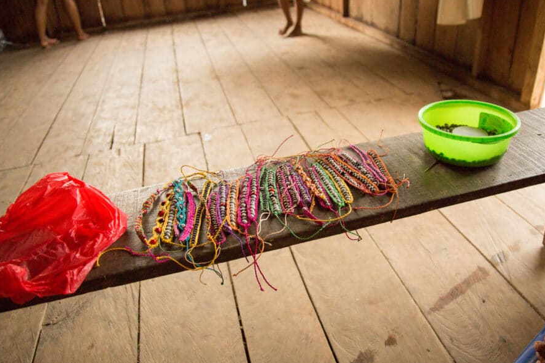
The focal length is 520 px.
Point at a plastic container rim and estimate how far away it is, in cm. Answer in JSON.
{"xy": [469, 138], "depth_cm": 103.9}
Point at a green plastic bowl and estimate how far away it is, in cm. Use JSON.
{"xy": [464, 143], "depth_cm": 105.6}
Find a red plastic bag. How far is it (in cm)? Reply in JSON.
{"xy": [49, 239], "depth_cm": 93.3}
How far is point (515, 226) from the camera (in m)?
1.451
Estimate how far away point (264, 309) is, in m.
1.245
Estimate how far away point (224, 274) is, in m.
1.350
